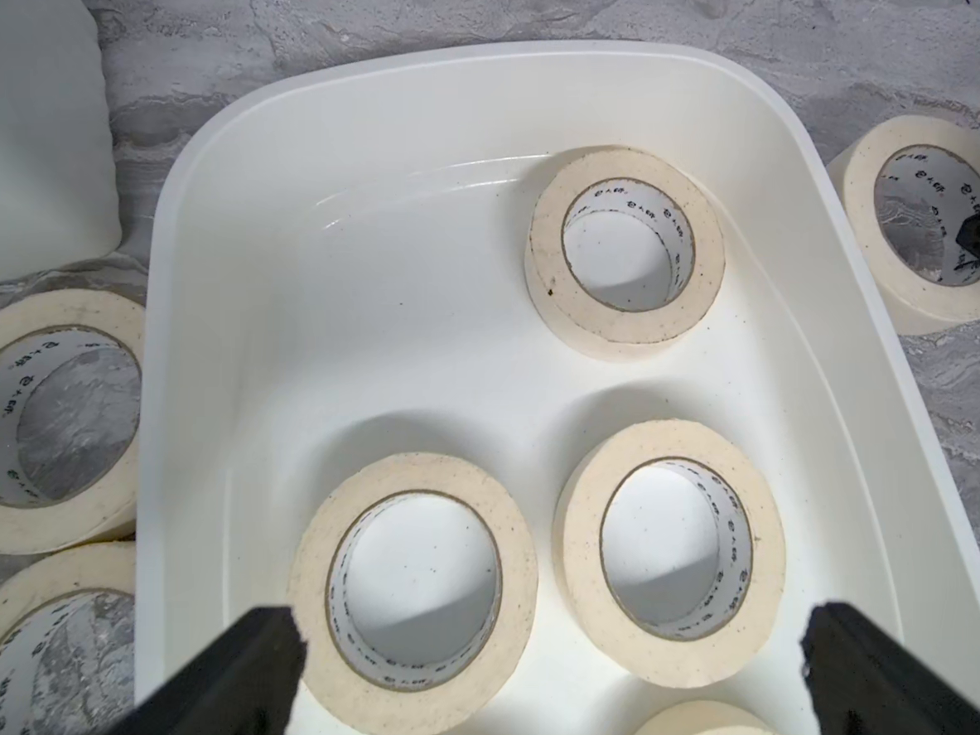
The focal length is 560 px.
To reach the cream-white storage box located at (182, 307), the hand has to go left.
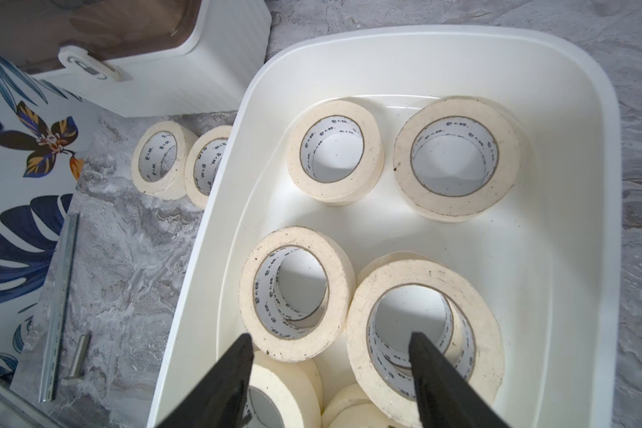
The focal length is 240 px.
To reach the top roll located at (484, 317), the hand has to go right.
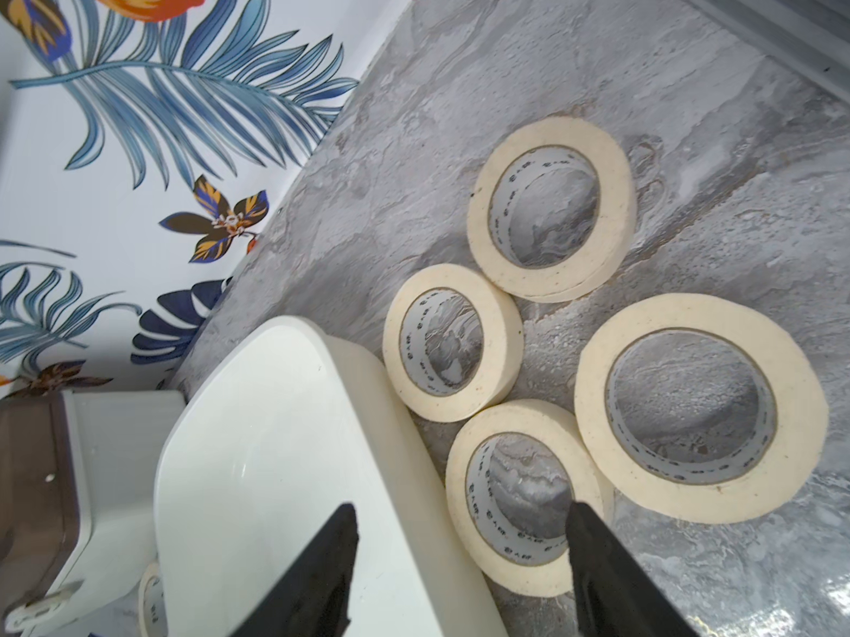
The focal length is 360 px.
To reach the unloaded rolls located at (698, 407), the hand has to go right.
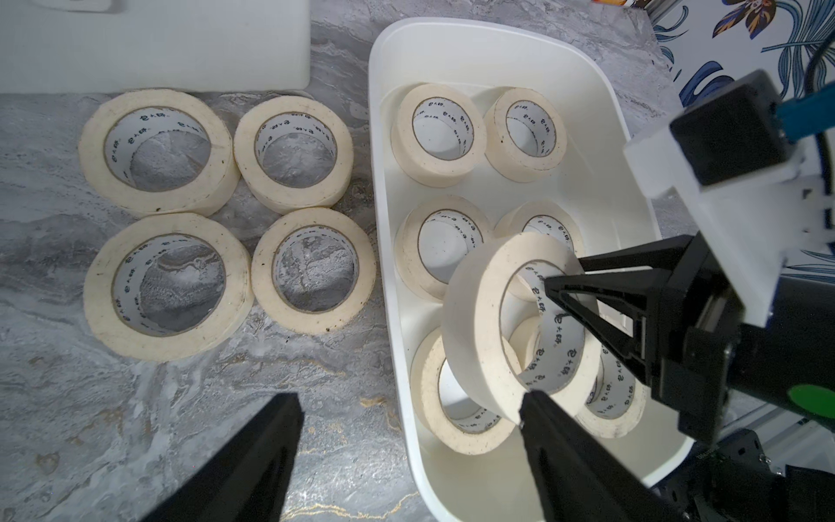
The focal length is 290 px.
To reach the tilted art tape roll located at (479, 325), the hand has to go right.
